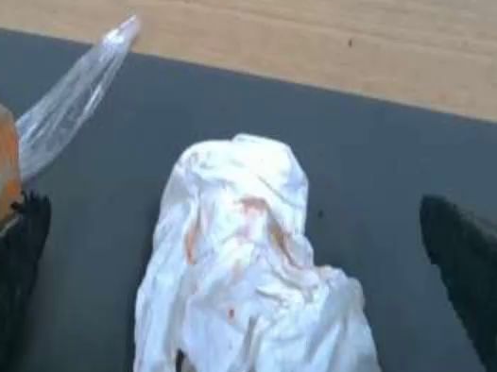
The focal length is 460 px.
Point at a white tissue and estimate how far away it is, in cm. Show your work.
Position in the image: (233, 293)
Opposite edges: (135, 315), (374, 348)
Span in pixels = √((374 - 135)² + (348 - 315)²) = 241 px
Physical span ≈ 6.6 cm
Depth = focal length × physical span / span in pixels = 460 × 6.6 / 241 = 12.6 cm
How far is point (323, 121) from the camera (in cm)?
19.1
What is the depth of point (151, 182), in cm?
17.3
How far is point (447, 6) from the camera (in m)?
0.239
